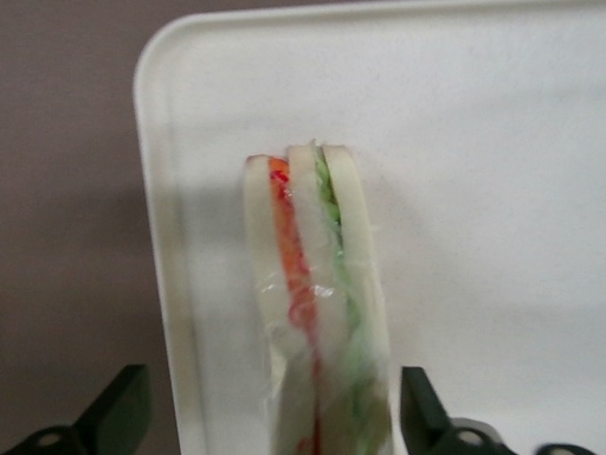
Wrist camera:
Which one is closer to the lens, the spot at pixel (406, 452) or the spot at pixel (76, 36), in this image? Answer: The spot at pixel (406, 452).
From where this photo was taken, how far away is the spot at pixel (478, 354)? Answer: 9.0 inches.
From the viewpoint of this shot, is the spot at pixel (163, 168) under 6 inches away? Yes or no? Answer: No.
